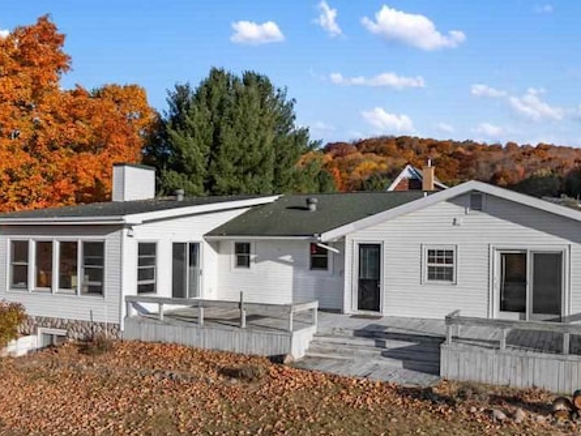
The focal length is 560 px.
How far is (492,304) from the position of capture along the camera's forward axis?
46.1ft

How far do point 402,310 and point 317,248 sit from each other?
337 cm

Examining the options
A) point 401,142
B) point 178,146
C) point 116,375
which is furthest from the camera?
point 401,142

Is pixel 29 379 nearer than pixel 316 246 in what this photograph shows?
Yes

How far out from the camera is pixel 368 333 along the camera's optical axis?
511 inches

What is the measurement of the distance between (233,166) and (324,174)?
32.0ft

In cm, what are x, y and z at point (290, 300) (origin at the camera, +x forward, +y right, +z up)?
(1722, 0, -258)

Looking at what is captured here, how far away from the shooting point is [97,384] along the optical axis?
10.9m

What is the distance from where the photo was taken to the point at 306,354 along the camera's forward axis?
12.5 metres

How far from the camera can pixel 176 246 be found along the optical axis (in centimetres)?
1634

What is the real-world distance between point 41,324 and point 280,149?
21005 mm

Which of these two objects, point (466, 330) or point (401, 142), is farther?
point (401, 142)

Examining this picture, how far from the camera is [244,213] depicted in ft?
63.5

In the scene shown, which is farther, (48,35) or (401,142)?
(401,142)

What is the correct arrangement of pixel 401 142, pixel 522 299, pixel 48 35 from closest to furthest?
1. pixel 522 299
2. pixel 48 35
3. pixel 401 142

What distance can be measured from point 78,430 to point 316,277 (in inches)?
376

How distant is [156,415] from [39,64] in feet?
54.6

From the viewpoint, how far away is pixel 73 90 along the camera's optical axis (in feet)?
82.2

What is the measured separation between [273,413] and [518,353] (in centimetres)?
460

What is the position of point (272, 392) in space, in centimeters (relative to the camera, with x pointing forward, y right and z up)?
(993, -33, -315)

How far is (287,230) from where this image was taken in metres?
17.1

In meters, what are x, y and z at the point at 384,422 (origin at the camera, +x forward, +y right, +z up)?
(8.42, 1.44, -3.12)

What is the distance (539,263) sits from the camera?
44.9 ft
